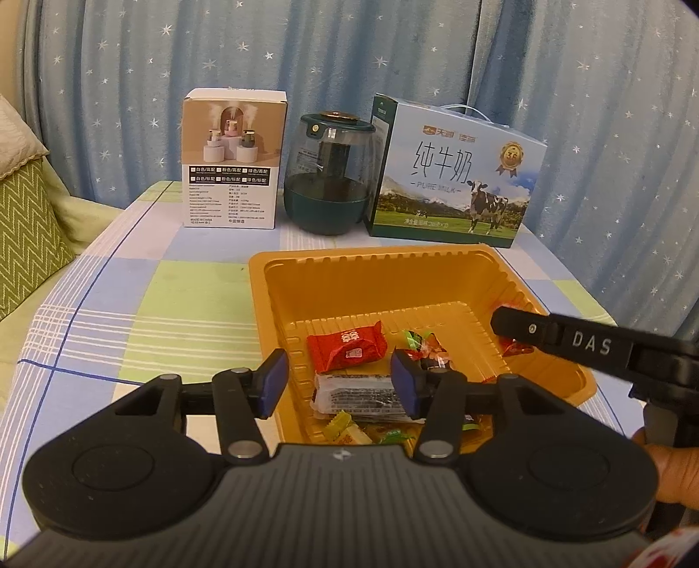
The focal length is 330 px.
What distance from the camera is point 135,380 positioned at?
225 millimetres

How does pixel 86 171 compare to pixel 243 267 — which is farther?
pixel 86 171

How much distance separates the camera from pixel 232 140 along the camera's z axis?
37.0 cm

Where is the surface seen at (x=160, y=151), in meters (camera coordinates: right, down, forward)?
(-0.496, -0.342, 0.750)

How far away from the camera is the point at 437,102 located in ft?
1.723

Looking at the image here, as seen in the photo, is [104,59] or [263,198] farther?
[104,59]

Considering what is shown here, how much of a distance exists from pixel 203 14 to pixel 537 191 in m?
0.908

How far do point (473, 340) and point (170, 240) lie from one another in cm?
39.1

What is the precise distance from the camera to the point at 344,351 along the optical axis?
262 mm

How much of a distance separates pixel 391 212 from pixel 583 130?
546mm

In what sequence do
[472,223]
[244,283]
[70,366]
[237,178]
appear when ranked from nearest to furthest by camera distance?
[70,366] < [244,283] < [237,178] < [472,223]

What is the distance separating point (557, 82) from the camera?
503 millimetres

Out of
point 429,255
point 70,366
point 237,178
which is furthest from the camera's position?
point 237,178

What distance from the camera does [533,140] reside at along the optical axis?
0.425 meters

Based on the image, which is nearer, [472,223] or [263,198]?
[263,198]

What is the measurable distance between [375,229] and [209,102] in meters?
0.290

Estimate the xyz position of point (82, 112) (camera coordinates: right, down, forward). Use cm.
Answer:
(-82.8, -52.4, 69.5)

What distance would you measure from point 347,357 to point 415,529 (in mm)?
227

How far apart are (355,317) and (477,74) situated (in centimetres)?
52.5

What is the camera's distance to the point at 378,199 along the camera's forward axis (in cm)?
45.1

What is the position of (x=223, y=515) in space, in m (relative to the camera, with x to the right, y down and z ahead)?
(-0.019, 0.039, 0.041)

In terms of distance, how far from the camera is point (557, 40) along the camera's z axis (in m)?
0.439

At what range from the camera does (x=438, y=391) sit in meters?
0.086
